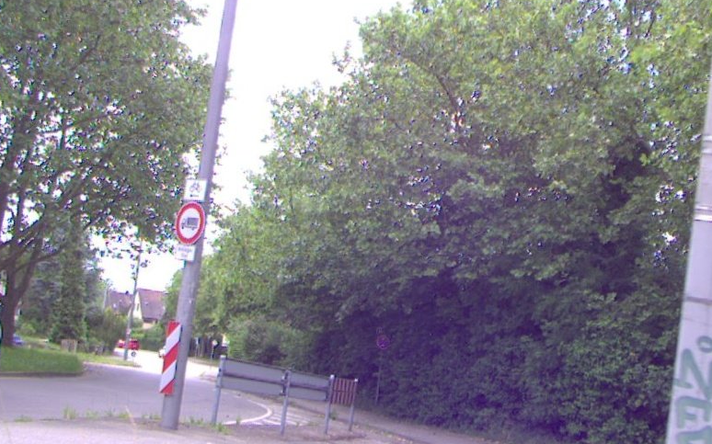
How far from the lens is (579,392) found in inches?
786

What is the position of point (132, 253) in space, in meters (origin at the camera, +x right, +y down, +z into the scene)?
(-10.99, 1.58, 46.30)

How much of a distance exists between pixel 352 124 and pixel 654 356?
32.6 ft

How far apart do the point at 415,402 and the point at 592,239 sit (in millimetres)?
7764

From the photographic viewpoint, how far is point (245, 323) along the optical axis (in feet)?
184

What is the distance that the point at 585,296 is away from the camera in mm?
20368

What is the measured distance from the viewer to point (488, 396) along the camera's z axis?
2302 cm

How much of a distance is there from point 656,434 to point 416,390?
9.40 meters

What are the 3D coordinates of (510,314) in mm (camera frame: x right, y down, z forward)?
(4028, 2316, 23261)

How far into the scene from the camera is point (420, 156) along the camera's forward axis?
72.2ft

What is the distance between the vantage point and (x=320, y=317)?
42.0 meters

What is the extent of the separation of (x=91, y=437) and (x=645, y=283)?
13.2m

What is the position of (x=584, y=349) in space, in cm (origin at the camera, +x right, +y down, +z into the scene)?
(510, 272, 1968)

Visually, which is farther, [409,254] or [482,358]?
[482,358]

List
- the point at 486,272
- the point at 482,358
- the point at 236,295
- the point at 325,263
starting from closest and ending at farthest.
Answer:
the point at 486,272
the point at 482,358
the point at 325,263
the point at 236,295

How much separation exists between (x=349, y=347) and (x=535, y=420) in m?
11.6

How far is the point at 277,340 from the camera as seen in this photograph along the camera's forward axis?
42966 millimetres

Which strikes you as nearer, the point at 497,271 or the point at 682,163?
the point at 682,163

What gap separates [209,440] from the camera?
12.2 m

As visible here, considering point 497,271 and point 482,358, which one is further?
point 482,358

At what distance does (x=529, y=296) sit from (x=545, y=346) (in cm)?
139

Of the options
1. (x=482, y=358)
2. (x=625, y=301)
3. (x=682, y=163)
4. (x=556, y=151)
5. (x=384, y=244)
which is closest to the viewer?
(x=682, y=163)

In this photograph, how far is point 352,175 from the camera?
96.7 ft
